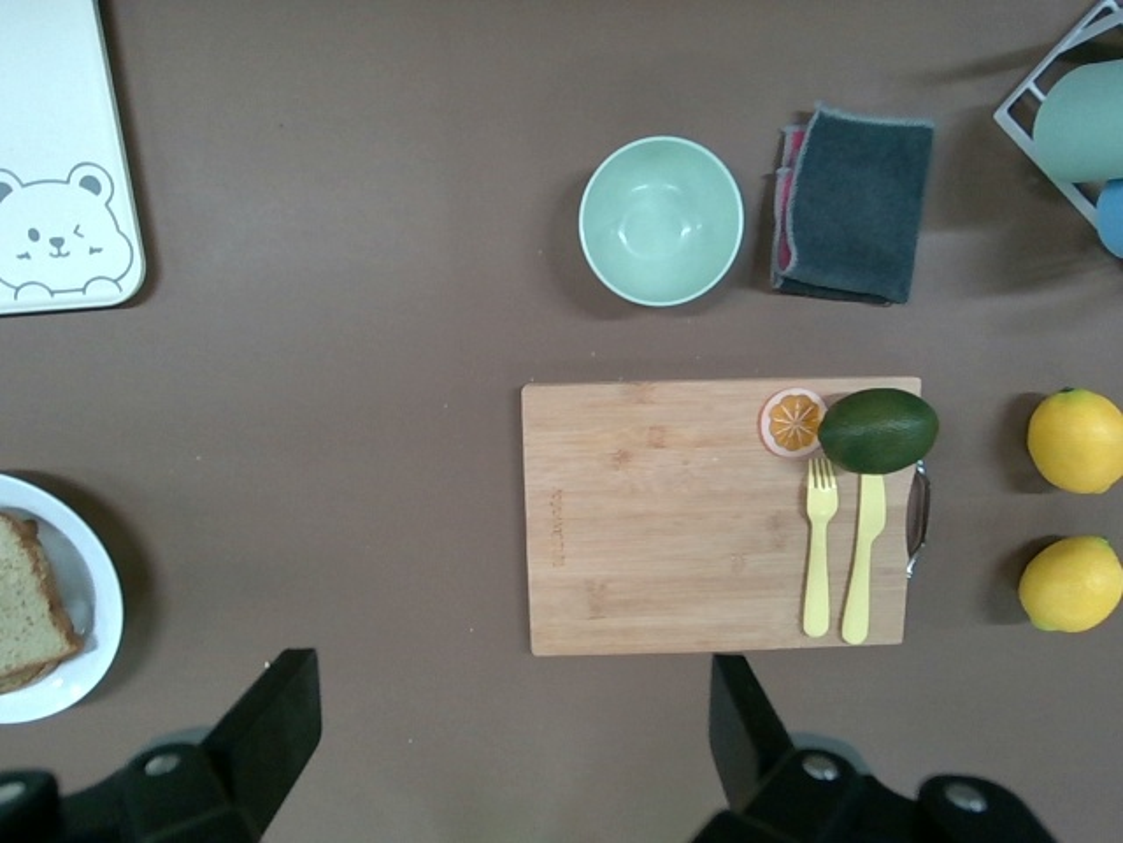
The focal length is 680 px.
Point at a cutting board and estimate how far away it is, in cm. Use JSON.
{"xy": [669, 525], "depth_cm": 57.3}
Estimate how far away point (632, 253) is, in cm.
53.6
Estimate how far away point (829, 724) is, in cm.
62.0
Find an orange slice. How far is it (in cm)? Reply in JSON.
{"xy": [793, 411], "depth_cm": 55.3}
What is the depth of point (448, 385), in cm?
56.6
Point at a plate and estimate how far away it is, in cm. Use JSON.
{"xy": [88, 580], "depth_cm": 58.1}
